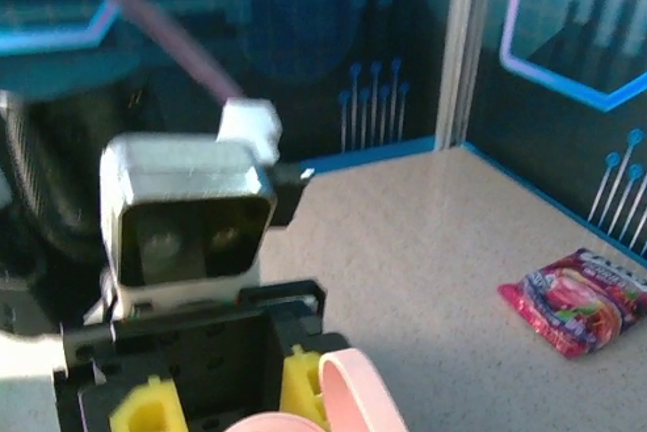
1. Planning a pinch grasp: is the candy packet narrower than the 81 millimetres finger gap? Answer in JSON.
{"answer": false}
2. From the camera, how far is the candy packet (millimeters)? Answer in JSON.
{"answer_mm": 523}
